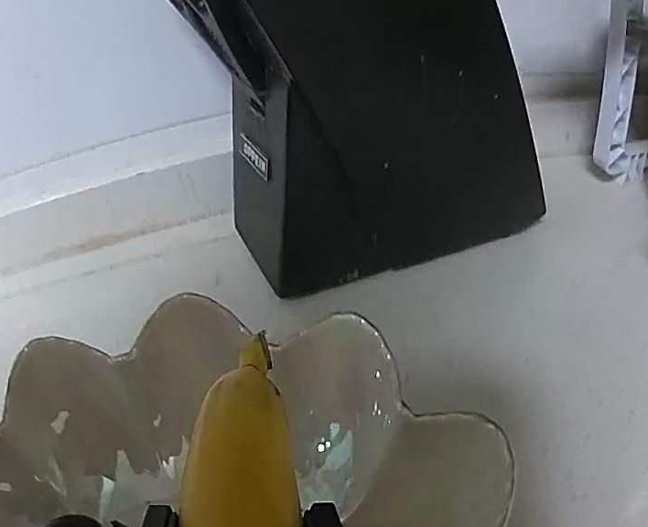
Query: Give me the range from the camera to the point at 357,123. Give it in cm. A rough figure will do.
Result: 25 cm
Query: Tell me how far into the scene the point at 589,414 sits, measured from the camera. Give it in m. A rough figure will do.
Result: 0.23 m
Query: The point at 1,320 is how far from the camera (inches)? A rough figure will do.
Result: 12 in
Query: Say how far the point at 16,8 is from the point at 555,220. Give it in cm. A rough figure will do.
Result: 35 cm
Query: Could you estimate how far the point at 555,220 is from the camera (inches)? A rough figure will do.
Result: 14 in
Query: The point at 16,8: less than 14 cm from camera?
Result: no
